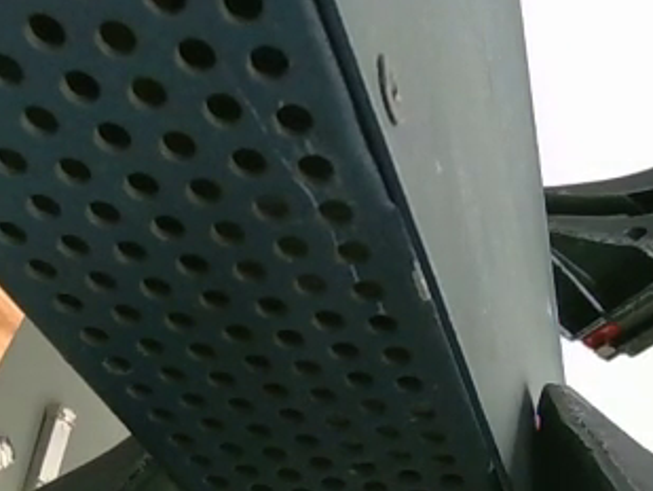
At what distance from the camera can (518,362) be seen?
0.414 ft

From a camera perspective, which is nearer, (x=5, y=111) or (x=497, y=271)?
(x=5, y=111)

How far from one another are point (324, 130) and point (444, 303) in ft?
0.075

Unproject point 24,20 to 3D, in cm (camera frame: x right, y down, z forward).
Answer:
(-2.2, -1.7, 6.3)

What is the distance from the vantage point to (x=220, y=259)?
0.078 meters

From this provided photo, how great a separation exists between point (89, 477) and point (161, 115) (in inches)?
2.09

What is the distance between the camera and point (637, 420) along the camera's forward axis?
85.4 cm

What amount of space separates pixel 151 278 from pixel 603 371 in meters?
0.854

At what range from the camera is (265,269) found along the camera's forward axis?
7.8 cm

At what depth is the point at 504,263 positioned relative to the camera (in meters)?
0.129

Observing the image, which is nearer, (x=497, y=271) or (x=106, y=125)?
(x=106, y=125)

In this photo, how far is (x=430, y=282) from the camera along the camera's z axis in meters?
0.078

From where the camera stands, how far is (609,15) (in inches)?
34.20

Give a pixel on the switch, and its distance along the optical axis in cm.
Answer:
[113, 106], 6.8 cm

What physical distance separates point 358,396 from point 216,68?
41mm

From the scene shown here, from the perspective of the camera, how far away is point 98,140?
0.070m

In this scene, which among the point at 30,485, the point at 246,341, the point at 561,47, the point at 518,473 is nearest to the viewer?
the point at 246,341

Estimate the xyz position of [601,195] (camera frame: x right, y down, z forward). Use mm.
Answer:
(131, -24, 389)
